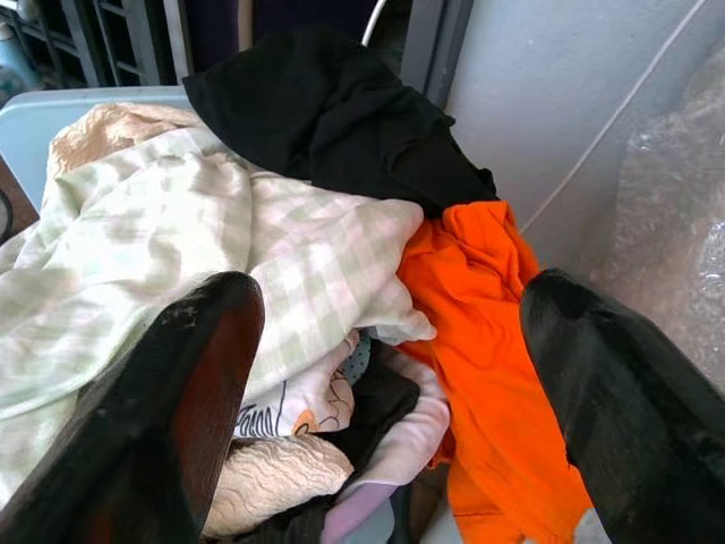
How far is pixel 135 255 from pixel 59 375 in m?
0.084

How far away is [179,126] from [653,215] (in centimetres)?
35.9

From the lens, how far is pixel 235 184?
32.1cm

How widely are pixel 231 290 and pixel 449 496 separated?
11.86 inches

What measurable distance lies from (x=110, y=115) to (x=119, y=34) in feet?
3.187

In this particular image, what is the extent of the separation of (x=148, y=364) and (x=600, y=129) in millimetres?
816

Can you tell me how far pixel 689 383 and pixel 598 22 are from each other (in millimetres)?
753

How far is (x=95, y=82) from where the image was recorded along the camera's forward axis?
1.177m

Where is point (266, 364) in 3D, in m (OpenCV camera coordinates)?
(-0.050, 0.047, 0.230)

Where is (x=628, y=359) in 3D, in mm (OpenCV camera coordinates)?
(37, 13, 66)

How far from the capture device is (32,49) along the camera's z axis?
3.946 feet

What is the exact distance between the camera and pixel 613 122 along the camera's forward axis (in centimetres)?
72.1

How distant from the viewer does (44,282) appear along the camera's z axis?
0.286 metres

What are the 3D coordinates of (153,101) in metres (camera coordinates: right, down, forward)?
(-0.185, -0.146, 0.396)

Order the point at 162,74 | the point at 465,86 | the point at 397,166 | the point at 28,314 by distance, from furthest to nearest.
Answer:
the point at 162,74 → the point at 465,86 → the point at 397,166 → the point at 28,314

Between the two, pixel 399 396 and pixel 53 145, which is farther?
pixel 53 145

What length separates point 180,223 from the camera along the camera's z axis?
295 mm

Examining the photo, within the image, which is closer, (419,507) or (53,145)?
(53,145)

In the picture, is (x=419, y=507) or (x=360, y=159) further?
(x=419, y=507)

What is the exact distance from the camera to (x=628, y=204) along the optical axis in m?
0.262

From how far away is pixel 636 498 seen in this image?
65 mm

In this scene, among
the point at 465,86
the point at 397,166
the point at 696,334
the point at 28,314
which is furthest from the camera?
the point at 465,86

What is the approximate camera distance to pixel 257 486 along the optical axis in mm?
237
